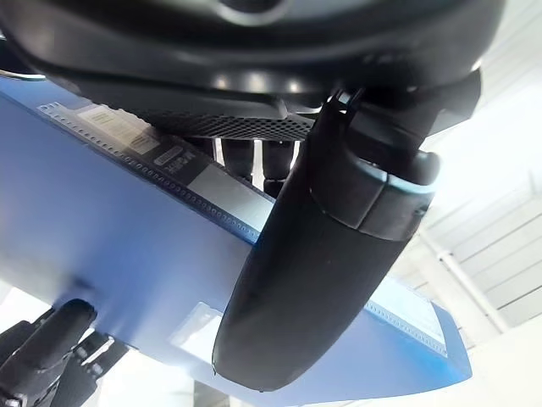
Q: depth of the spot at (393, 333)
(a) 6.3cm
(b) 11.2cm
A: (b) 11.2cm
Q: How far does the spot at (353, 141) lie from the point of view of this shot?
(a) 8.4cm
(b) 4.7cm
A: (b) 4.7cm
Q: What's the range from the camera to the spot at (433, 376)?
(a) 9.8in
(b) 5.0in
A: (b) 5.0in
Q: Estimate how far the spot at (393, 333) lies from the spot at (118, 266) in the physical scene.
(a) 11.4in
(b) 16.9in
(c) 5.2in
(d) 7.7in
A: (c) 5.2in
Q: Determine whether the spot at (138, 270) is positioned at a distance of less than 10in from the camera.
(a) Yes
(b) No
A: (a) Yes
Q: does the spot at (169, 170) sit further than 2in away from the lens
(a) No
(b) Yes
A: (b) Yes
